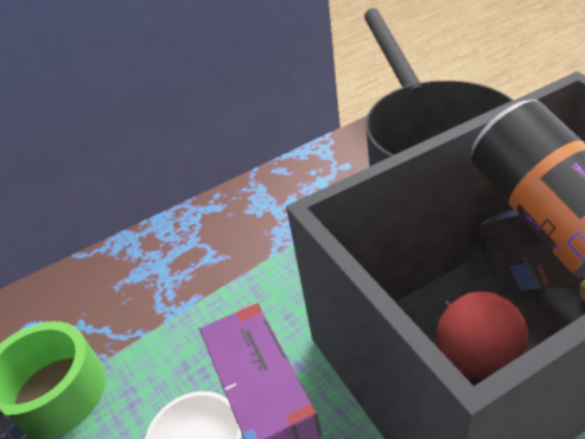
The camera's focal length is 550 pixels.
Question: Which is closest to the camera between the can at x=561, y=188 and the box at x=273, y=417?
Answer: The box

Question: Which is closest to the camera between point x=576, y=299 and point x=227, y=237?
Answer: Point x=576, y=299

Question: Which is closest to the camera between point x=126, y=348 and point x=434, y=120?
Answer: Point x=126, y=348

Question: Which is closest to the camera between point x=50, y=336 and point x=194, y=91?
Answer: Point x=50, y=336

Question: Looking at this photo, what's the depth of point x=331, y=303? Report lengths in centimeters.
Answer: 40.8 cm

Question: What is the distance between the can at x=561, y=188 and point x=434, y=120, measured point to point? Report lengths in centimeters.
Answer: 34.3 cm

